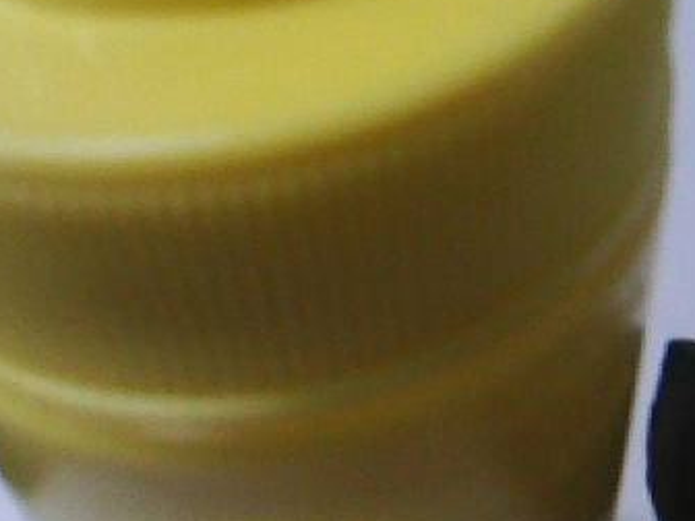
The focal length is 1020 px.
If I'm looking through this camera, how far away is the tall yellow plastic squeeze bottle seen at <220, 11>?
About 2.3 in.

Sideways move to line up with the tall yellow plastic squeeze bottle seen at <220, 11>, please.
Left 0.3 in.

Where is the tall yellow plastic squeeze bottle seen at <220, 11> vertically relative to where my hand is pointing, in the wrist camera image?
Up 2.3 in.

